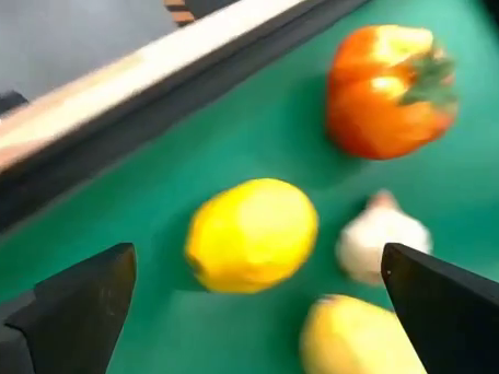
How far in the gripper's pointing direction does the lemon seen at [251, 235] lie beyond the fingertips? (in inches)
1.3
